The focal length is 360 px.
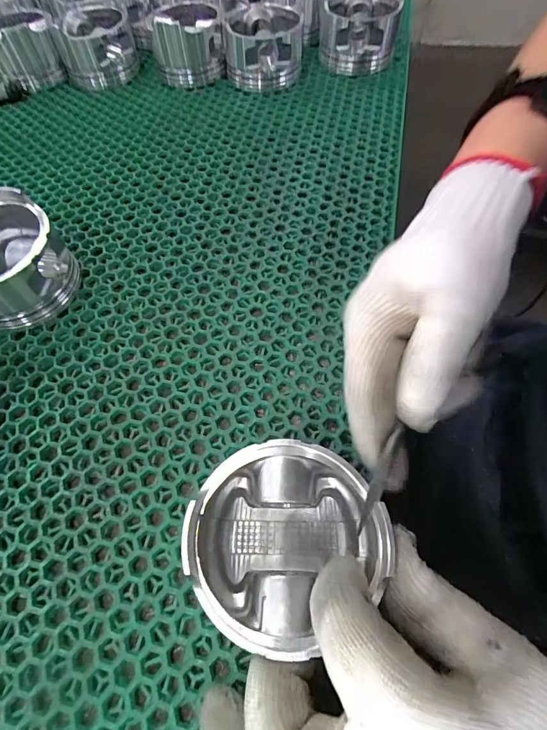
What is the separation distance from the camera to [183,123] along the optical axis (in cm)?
35.4

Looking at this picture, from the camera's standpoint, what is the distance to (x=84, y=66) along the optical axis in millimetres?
372

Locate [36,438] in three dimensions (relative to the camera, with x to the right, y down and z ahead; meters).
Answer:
(-0.141, 0.044, 0.209)

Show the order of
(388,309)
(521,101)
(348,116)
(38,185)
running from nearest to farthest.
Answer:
(388,309)
(521,101)
(38,185)
(348,116)

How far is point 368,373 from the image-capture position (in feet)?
0.53

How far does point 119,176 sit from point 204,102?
126mm

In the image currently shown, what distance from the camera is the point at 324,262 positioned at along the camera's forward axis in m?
0.27

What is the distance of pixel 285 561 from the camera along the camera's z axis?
17.2 cm

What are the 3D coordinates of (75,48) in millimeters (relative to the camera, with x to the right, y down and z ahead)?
(-195, -309, 358)

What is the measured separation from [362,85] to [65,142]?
0.983 feet

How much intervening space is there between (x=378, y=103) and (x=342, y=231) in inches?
6.87

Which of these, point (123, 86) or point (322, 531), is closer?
point (322, 531)

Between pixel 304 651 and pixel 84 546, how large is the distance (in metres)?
0.12

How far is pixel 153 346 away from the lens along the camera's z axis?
240 mm

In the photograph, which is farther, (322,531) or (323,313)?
(323,313)

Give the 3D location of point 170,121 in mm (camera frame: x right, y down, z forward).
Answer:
(-101, -236, 357)

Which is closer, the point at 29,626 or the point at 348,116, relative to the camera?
the point at 29,626

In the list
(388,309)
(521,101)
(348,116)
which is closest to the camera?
(388,309)

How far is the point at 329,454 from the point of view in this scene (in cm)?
15.9

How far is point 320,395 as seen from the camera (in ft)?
0.75

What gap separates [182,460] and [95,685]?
10.5 centimetres

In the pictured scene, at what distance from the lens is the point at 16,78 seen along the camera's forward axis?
0.38 metres

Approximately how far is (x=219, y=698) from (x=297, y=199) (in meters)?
0.32
